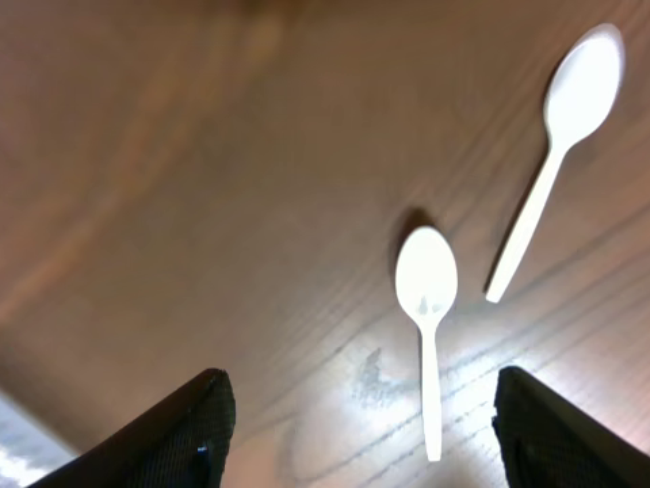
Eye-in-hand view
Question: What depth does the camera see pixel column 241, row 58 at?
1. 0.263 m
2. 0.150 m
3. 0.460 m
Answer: 1

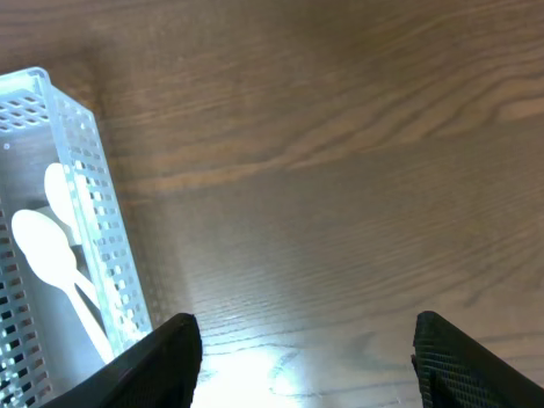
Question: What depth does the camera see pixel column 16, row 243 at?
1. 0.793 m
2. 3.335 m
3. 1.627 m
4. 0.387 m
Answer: 4

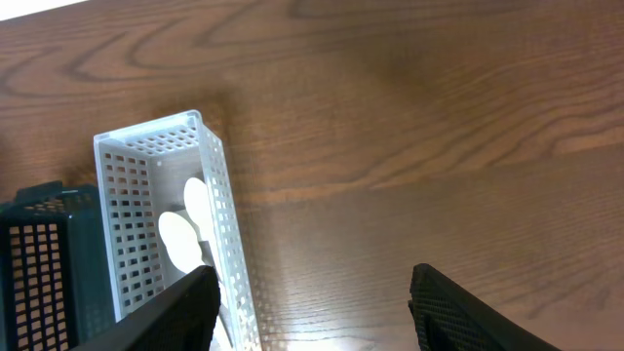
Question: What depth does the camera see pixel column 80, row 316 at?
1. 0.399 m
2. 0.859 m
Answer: 1

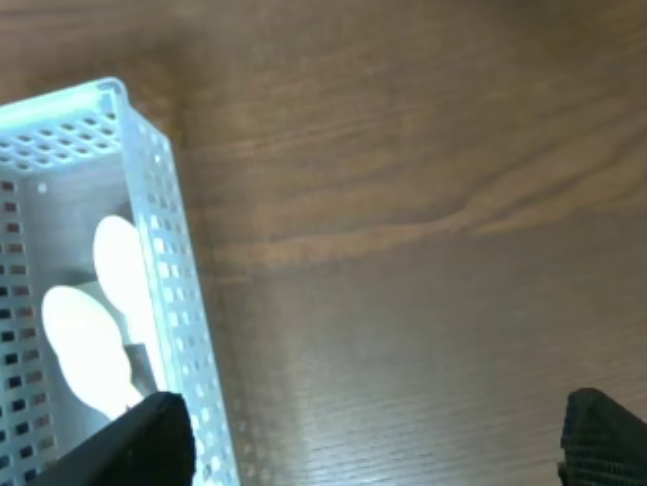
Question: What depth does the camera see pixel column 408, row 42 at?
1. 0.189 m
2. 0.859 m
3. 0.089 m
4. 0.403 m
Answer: 4

